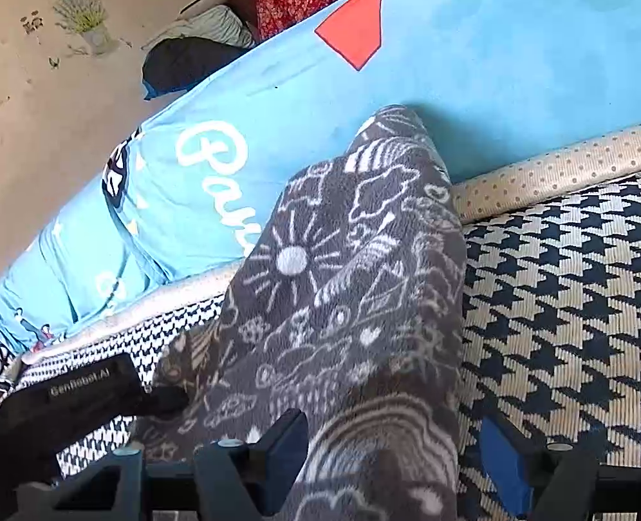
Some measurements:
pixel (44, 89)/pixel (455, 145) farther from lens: pixel (44, 89)
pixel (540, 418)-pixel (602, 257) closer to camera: pixel (540, 418)
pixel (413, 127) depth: 28.5 centimeters
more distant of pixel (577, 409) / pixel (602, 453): pixel (577, 409)
